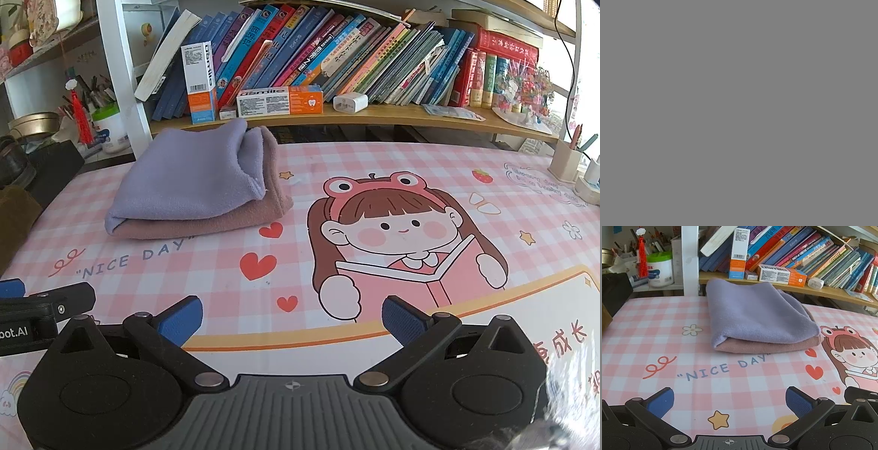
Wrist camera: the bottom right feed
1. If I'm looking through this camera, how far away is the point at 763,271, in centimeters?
That's 44.5 centimeters.
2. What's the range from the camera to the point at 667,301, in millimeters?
The depth is 404 millimeters.
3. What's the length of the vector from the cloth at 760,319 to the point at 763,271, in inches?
About 8.8 inches.
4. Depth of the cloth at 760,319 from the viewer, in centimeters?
The cloth at 760,319 sits about 28.3 centimeters away.
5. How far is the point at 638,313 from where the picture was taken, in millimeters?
I'd estimate 352 millimeters.
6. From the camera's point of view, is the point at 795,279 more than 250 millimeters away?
Yes
